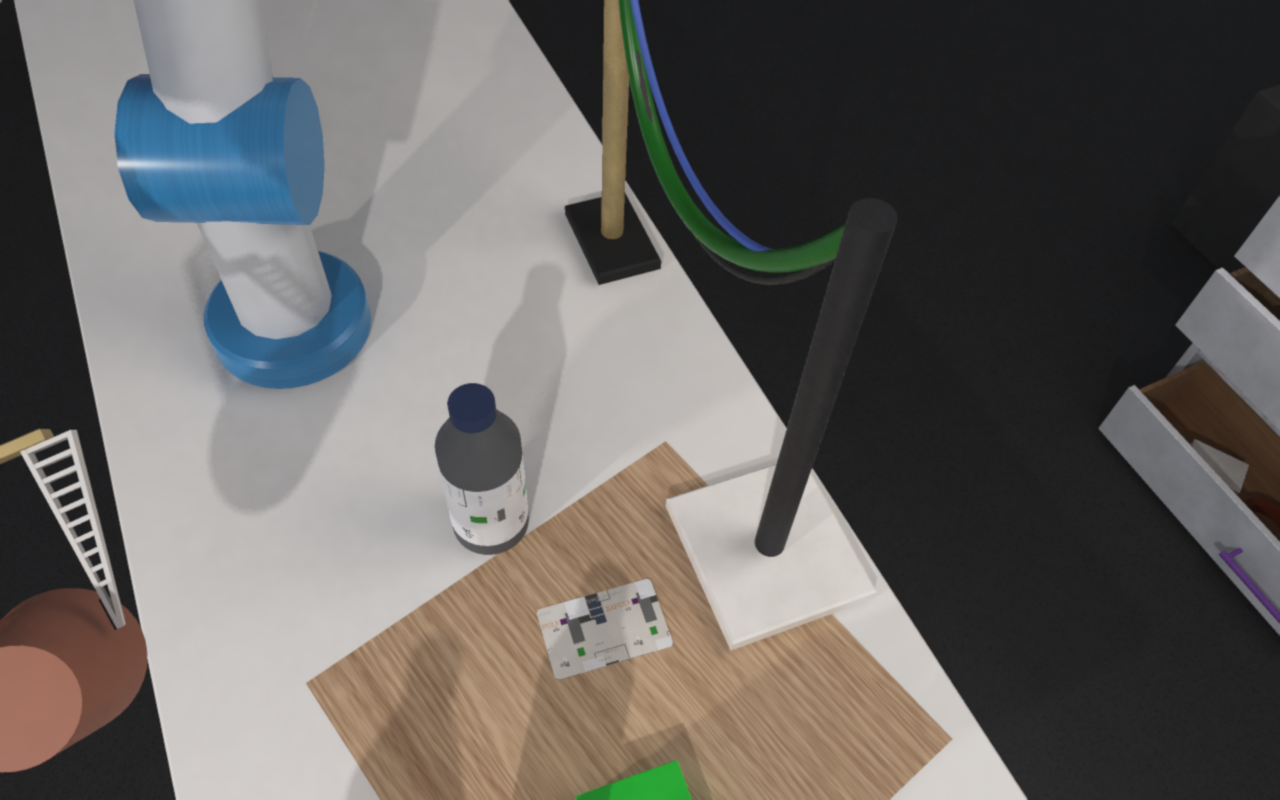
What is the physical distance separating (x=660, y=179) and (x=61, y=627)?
1.540ft

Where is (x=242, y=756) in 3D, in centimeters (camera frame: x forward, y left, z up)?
(66.1, 25.9, -23.2)

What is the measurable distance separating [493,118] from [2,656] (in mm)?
730

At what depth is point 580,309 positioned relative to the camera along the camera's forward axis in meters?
0.89

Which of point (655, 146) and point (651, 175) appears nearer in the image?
point (655, 146)

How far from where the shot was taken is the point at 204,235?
0.73 meters

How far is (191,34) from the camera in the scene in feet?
2.06

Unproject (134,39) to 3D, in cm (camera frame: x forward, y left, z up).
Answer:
(107.9, 53.7, 38.3)

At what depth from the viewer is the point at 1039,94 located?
2.29 m

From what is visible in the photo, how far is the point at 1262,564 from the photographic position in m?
1.52

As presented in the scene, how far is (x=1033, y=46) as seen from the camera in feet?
7.84

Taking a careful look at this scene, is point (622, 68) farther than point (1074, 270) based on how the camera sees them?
No

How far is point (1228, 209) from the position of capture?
192.5 cm

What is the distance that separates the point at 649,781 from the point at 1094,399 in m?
1.43

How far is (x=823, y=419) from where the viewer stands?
23.51 inches

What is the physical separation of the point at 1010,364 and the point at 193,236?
141.5 cm

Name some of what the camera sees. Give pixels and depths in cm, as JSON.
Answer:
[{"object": "card", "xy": [603, 629], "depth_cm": 72.0}]

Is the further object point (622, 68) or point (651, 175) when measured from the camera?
point (651, 175)
